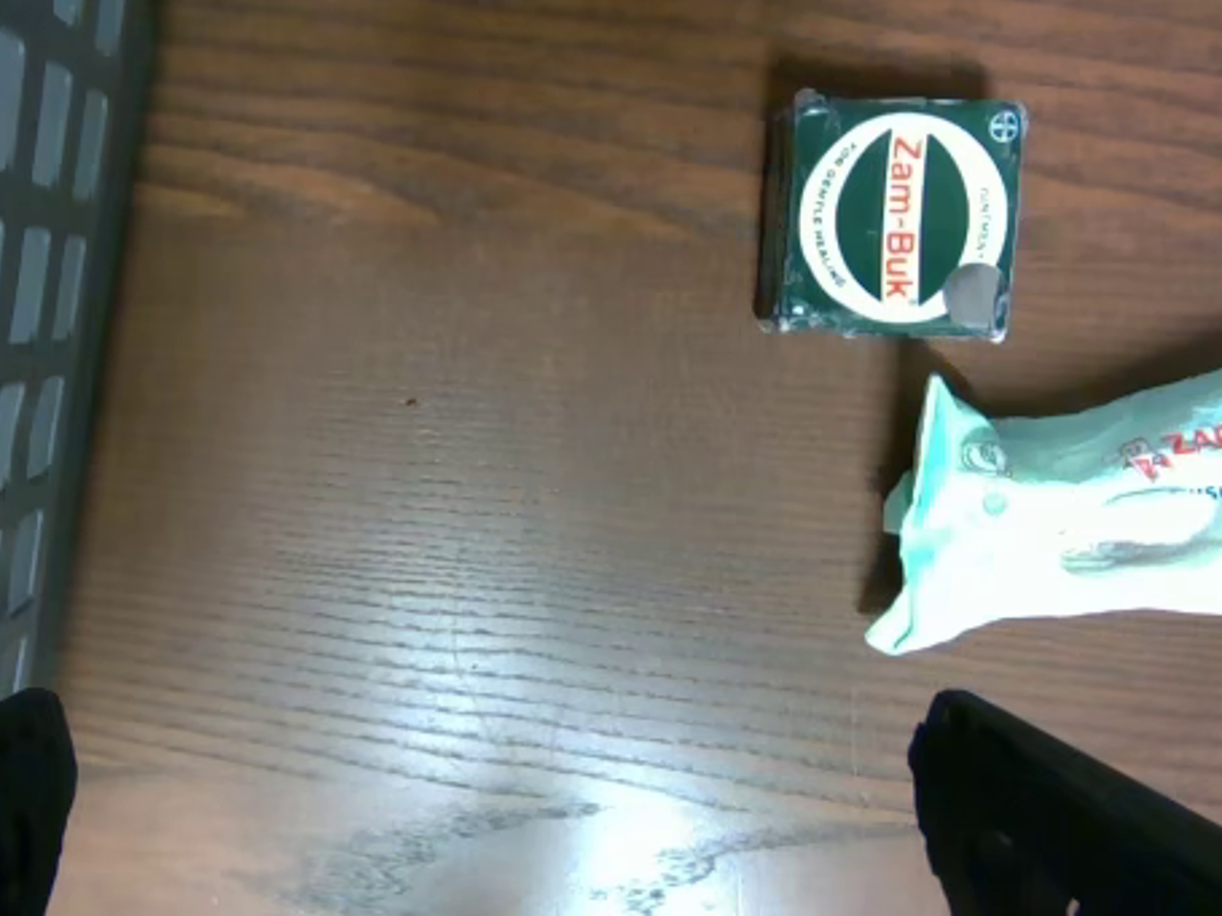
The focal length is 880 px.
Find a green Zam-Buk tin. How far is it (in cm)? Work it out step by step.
Pixel: (893, 189)
Opposite edges: (766, 209), (1016, 221)
Size in pixels = sqrt((1016 - 766)^2 + (221 - 209)^2) = 250 px
Physical size ≈ 6.5 cm
Depth = focal length * physical size / size in pixels = 880 * 6.5 / 250 = 22.9 cm
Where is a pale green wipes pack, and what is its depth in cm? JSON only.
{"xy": [1137, 503], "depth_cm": 22.5}
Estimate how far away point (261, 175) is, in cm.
26.6
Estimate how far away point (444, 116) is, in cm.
26.1
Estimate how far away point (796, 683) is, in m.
0.272
